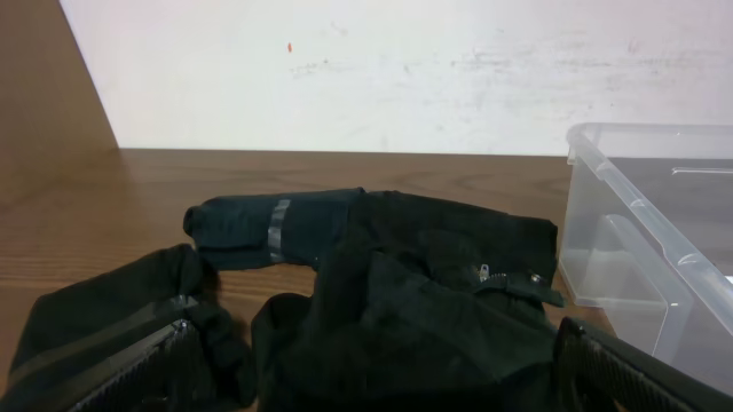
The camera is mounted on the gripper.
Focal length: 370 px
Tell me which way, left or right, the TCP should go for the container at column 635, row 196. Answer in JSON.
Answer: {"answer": "right"}
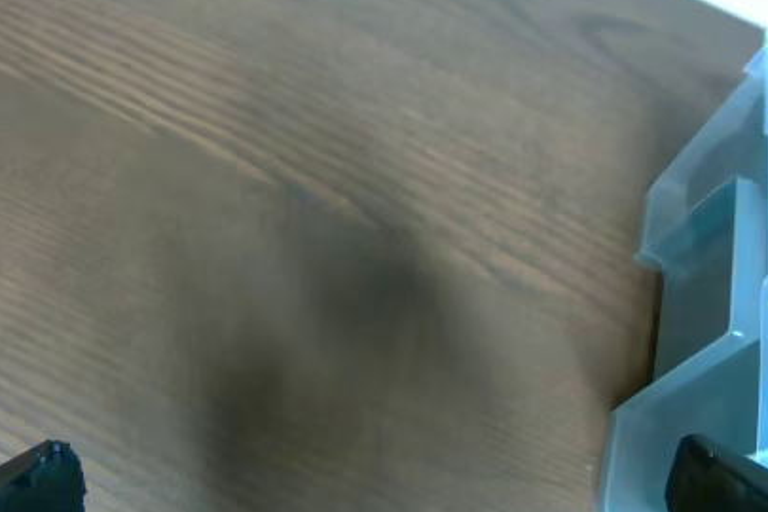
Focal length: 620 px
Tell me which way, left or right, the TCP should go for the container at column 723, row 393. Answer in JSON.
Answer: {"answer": "right"}
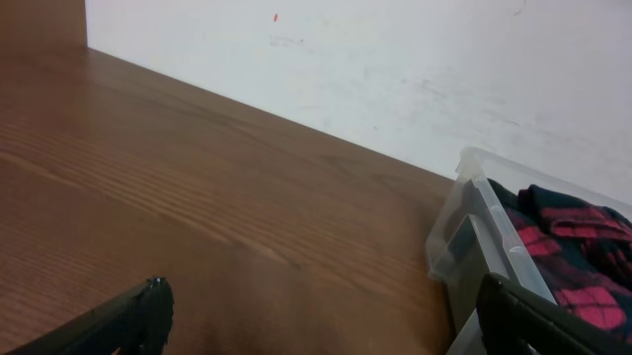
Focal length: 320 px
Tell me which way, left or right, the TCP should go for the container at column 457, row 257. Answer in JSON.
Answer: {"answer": "right"}
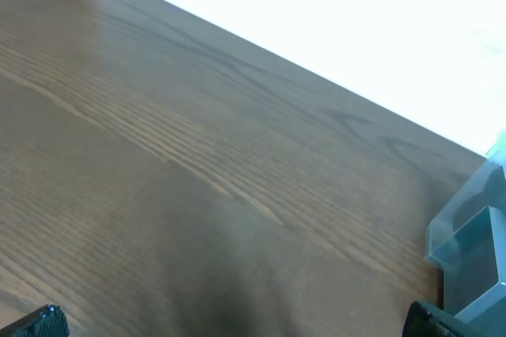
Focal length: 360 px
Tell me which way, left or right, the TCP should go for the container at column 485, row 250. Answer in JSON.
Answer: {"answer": "right"}
